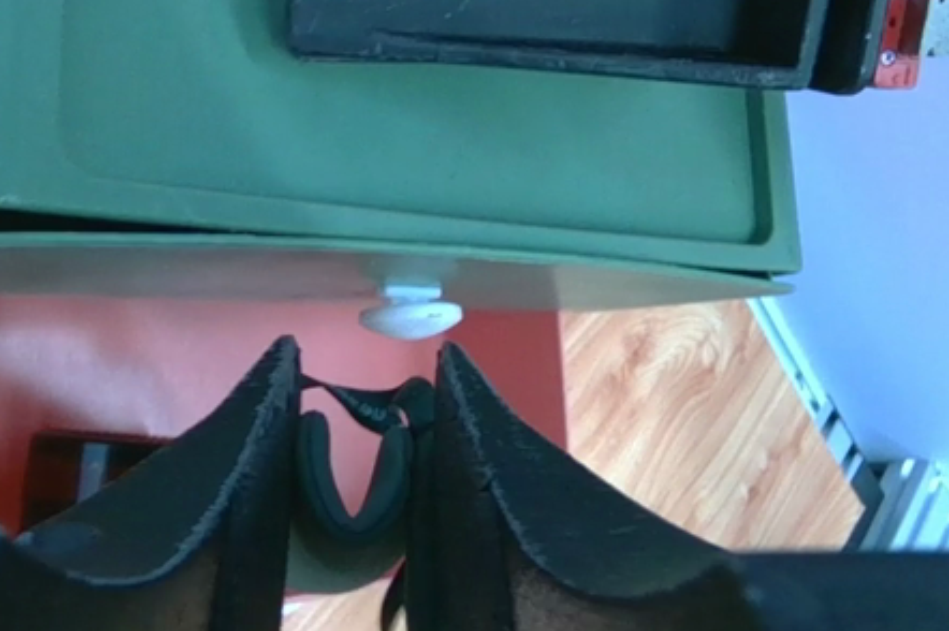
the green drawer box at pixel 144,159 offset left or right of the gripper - 0.032 m to the left
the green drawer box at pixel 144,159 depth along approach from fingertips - 0.014 m
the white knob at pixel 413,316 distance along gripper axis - 0.026 m
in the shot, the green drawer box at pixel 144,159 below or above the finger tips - above
